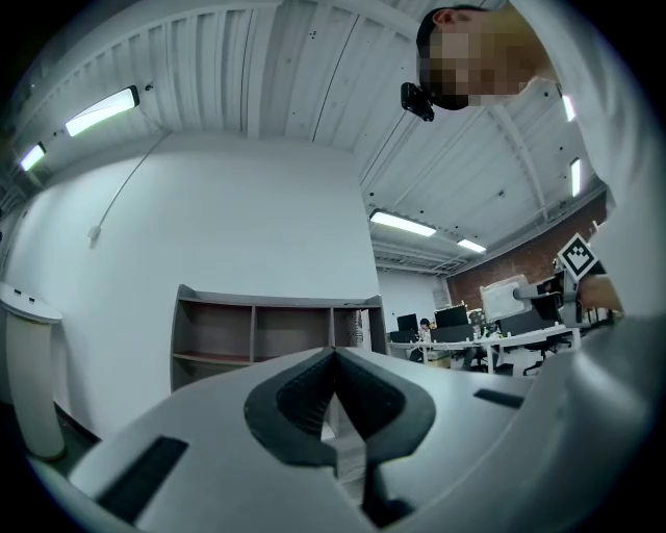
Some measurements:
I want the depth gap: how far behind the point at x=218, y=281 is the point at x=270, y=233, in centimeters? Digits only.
17.6
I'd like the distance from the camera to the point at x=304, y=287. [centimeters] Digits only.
77.2
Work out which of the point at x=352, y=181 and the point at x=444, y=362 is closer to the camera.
point at x=352, y=181
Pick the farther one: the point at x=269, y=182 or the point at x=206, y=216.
point at x=269, y=182
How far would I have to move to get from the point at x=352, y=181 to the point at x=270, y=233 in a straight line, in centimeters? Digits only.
88.5
